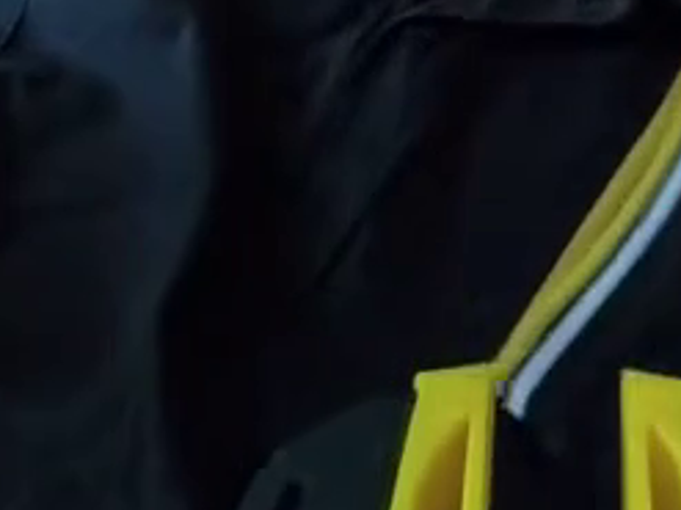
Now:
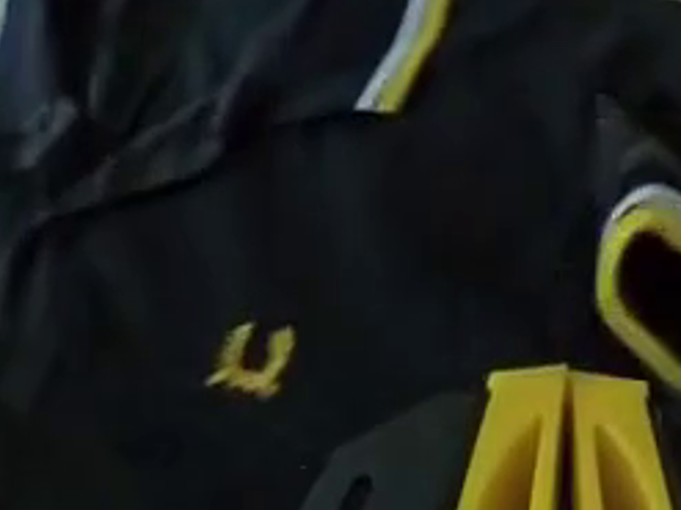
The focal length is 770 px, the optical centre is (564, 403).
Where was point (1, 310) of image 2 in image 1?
[332, 89]
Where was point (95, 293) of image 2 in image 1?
[461, 111]
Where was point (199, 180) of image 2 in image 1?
[600, 33]
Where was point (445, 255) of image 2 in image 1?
out of view
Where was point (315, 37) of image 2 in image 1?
out of view
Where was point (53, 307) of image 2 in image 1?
[405, 108]
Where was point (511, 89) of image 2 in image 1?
out of view
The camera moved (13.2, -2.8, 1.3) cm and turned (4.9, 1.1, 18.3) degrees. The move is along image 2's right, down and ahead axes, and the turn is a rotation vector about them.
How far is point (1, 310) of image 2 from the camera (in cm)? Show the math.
Same point in image 1: (332, 89)
Lens distortion: too large to triangulate
Depth by eye ~ 32.2 cm
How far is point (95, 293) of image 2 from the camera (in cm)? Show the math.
Same point in image 1: (461, 111)
Lens distortion: too large to triangulate
Depth by eye ~ 31.5 cm
